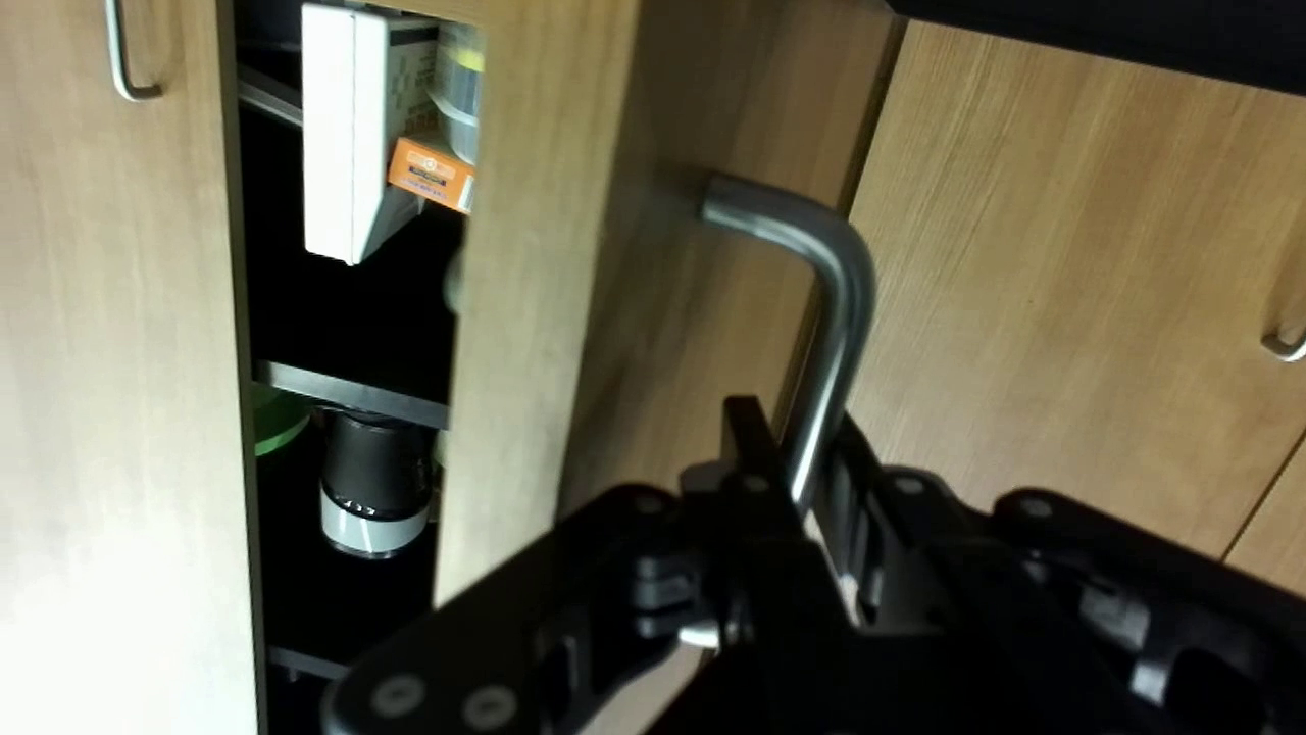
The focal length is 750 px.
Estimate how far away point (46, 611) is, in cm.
80.0
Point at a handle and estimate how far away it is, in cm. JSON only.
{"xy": [134, 93], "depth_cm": 53.9}
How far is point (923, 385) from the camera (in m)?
0.557
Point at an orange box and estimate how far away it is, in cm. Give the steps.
Position in the image: (433, 175)
Edge pixels: (425, 198), (446, 145)
Span in pixels = sqrt((446 - 425)**2 + (198 - 145)**2) = 57 px
Real span ~ 4.6 cm
Distance from the camera = focal length * real span / span in pixels = 750 * 4.6 / 57 = 60.5 cm
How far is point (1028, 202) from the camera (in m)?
0.495
